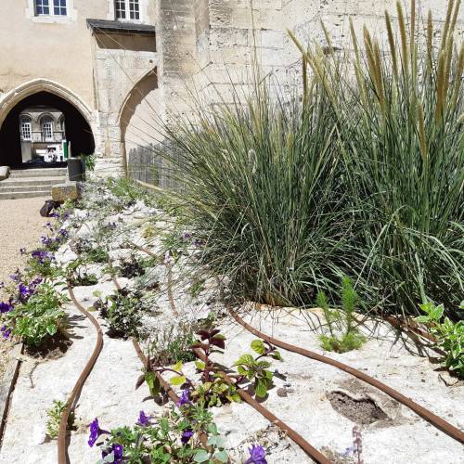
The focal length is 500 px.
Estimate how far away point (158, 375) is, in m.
1.66
